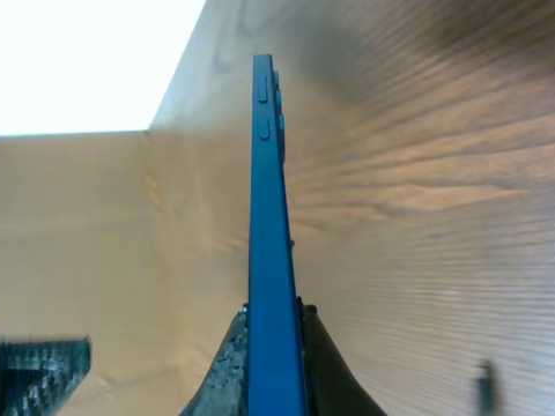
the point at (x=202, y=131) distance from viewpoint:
590mm.
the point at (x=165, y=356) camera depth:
905mm.
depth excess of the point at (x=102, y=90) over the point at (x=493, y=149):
520mm.
